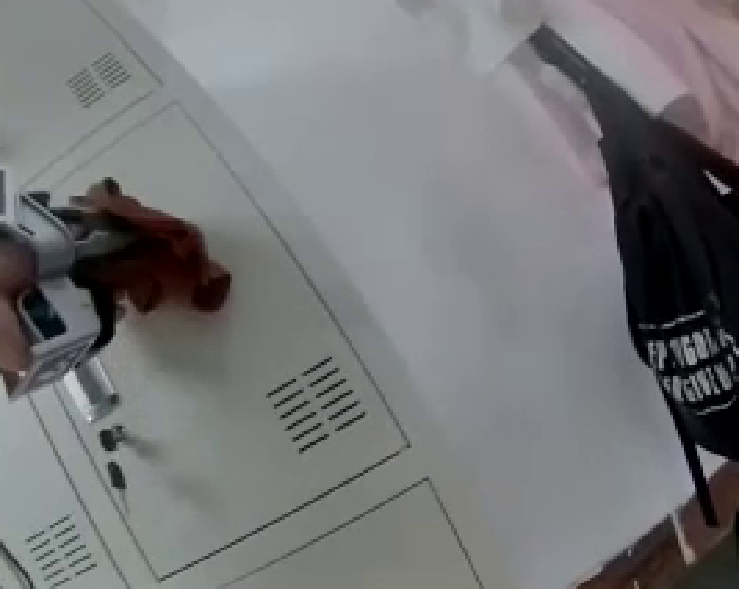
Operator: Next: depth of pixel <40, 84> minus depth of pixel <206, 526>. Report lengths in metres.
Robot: The camera's distance to pixel <40, 84> is greater than its distance to pixel <206, 526> by 0.128 meters.
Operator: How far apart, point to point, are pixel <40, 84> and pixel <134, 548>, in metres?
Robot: The Euclidean distance from pixel <40, 84> to pixel <134, 548> measures 0.567 meters.
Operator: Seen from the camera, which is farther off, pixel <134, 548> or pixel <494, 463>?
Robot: Between pixel <134, 548> and pixel <494, 463>, the one lying at greater depth is pixel <494, 463>.
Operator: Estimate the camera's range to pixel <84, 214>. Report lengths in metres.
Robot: The distance from the camera to pixel <84, 214> comes out to 0.263 meters.
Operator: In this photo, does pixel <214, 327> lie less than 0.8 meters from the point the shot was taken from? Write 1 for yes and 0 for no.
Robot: 1
